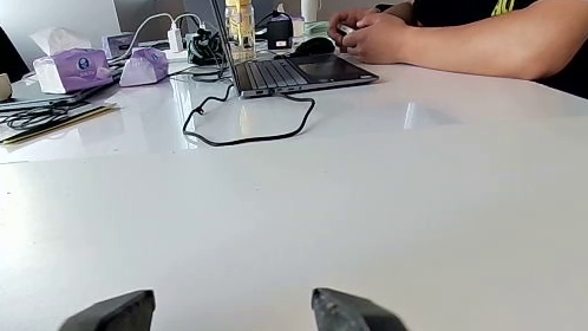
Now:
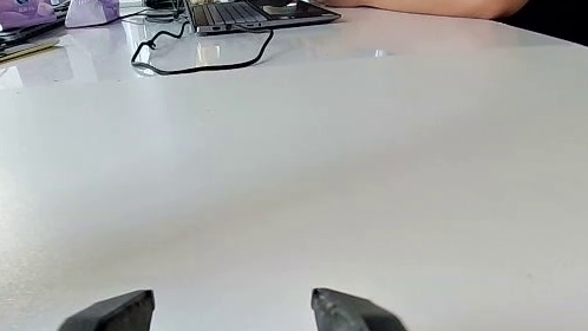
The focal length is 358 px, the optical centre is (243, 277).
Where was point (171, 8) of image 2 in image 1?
[215, 65]
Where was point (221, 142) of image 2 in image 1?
[267, 222]
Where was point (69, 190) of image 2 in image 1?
[130, 272]
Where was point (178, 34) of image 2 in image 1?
[224, 98]
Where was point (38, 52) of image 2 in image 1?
[97, 115]
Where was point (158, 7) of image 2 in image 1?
[203, 64]
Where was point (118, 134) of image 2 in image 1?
[173, 210]
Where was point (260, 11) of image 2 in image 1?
[300, 71]
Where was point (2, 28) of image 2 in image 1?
[66, 91]
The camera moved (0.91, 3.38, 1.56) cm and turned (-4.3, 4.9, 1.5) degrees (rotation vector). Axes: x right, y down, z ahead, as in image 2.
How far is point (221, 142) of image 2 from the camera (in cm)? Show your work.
Match in image 1: (267, 222)
Lens distortion: small
Without the rotation = (267, 222) rotated by (4.3, -4.9, -1.5) degrees = (235, 194)
Shift in y = 194 - 142 = 52 px
Pixels from centre = 194 - 277 = -83 px
Depth = (focal length · move down - pixels from centre · move ahead) / shift = (358 · 3.38 - (-83) · 1.56) / 52 = (1210.04 - (-129.48)) / 52 = 1339.52 / 52 = 25.8 cm
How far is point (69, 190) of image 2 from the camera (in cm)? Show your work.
Match in image 1: (130, 272)
Lens distortion: small
Without the rotation = (130, 272) rotated by (4.3, -4.9, -1.5) degrees = (94, 248)
Shift in y = 248 - 190 = 58 px
Pixels from centre = 248 - 277 = -29 px
Depth = (focal length · move down - pixels from centre · move ahead) / shift = (358 · 3.38 - (-29) · 1.56) / 58 = (1210.04 - (-45.24)) / 58 = 1255.28 / 58 = 21.6 cm
